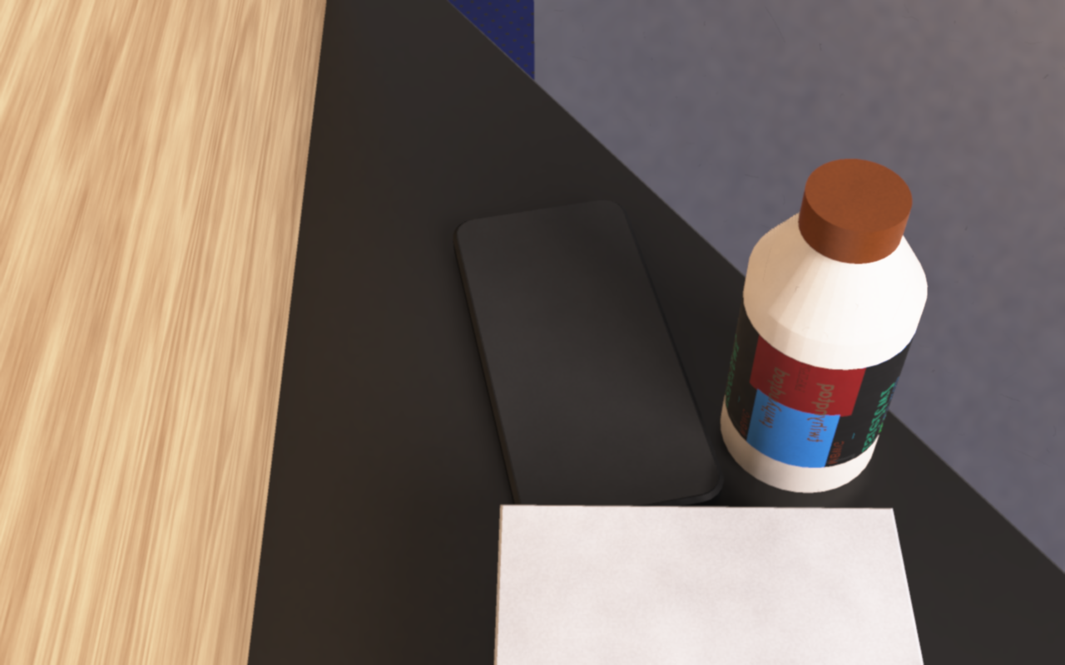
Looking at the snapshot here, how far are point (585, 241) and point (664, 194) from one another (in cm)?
60.6

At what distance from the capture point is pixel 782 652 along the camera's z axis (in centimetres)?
34.0

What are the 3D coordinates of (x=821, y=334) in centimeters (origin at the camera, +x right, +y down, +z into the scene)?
(8.4, 0.1, 36.4)

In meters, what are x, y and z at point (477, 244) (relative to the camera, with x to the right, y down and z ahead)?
(-0.022, -0.034, 0.489)

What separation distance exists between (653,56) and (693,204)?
130 millimetres

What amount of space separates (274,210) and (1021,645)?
291mm

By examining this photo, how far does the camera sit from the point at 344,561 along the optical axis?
408 millimetres

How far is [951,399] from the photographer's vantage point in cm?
87.1

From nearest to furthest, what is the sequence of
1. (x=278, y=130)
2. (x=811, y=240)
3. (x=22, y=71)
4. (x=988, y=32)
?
(x=22, y=71) < (x=811, y=240) < (x=278, y=130) < (x=988, y=32)

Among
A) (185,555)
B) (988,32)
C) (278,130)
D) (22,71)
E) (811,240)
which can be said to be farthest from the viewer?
(988,32)

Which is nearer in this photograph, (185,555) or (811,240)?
(185,555)

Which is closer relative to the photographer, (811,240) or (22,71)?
(22,71)

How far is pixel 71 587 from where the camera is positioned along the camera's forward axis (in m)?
0.24

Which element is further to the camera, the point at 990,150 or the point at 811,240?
the point at 990,150

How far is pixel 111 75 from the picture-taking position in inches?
10.68

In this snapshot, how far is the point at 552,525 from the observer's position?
0.37 metres

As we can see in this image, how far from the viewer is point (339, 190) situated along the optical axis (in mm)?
521

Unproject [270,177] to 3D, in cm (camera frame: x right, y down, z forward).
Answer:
(-9.4, -5.6, 45.0)

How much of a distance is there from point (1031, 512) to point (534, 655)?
2.021ft

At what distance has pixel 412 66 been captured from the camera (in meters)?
0.57

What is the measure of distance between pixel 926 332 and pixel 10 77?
742 mm

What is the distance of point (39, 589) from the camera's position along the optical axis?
0.727ft

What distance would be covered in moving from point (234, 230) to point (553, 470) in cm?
13.1
